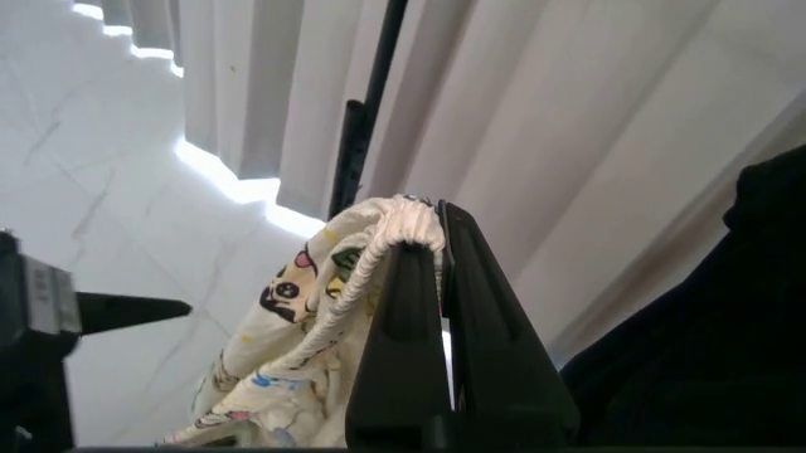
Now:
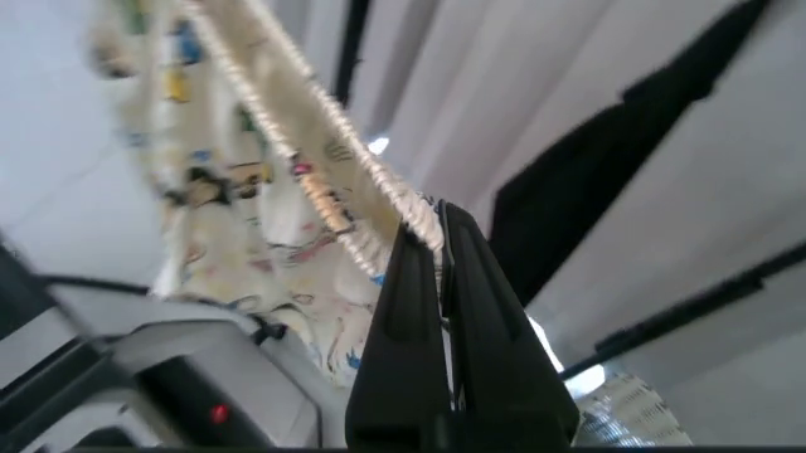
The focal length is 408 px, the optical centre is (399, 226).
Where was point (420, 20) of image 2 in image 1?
[414, 111]
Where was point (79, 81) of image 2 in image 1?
[29, 203]
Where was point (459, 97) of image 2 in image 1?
[465, 189]
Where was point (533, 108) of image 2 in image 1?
[555, 202]
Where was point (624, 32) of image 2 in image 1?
[660, 122]
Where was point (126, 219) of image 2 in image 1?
[85, 375]
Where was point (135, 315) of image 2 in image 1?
out of view
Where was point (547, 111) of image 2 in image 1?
[572, 205]
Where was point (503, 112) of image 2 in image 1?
[519, 206]
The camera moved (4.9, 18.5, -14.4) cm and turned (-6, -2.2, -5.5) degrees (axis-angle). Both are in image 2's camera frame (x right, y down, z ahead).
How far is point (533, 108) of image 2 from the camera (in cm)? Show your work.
Same point in image 1: (555, 202)
Lens distortion: small
Without the rotation = (555, 202) rotated by (6, 2.2, 5.5) degrees = (579, 174)
Shift in y = 174 - 108 = 66 px
Pixels from centre = 174 - 226 = -52 px
Depth = (focal length * move down - pixels from centre * move ahead) / shift = (408 * 18.5 - (-52) * (-14.4)) / 66 = (7548 - 748.8) / 66 = 6799.2 / 66 = 103.0 cm
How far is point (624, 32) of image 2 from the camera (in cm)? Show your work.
Same point in image 1: (660, 122)
Lens distortion: small
Without the rotation = (660, 122) rotated by (6, 2.2, 5.5) degrees = (703, 100)
Shift in x = 703 - 624 = 79 px
Pixels from centre = 703 - 399 = 304 px
Depth = (focal length * move right - pixels from centre * move ahead) / shift = (408 * 4.9 - 304 * (-14.4)) / 79 = (1999.2 - (-4377.6)) / 79 = 6376.8 / 79 = 80.7 cm
